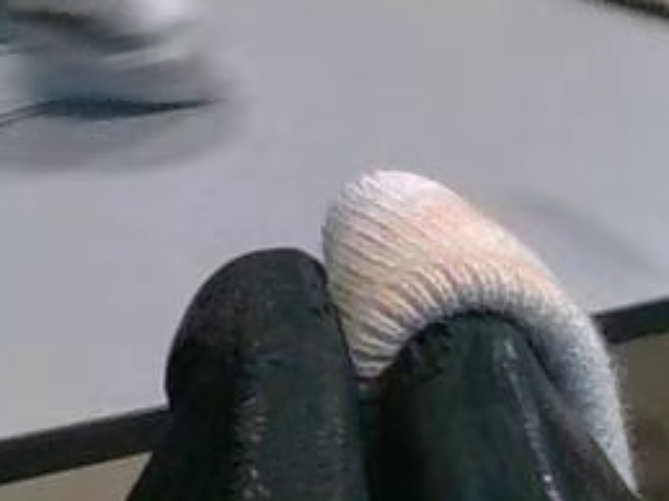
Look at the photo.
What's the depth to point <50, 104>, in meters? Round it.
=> 0.46 m or so.
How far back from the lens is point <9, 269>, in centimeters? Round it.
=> I'd say 35 cm.
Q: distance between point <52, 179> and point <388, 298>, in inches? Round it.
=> Looks like 14 in.
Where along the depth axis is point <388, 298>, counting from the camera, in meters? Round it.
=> Maybe 0.08 m.
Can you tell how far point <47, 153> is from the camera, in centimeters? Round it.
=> I'd say 42 cm.
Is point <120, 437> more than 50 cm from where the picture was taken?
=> No
